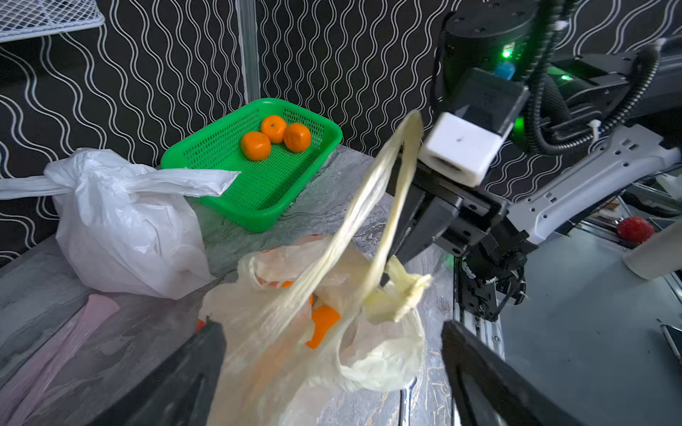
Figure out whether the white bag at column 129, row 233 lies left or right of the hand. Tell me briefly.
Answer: The white bag at column 129, row 233? left.
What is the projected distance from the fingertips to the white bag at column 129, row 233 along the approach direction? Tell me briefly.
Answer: 183 millimetres from the fingertips.
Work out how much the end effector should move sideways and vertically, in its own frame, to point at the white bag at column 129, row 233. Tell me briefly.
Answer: Move the gripper 254 millimetres left and 77 millimetres down.
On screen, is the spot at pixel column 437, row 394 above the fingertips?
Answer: No.
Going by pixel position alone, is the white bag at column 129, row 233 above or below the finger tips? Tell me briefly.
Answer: The white bag at column 129, row 233 appears above the finger tips in the frame.
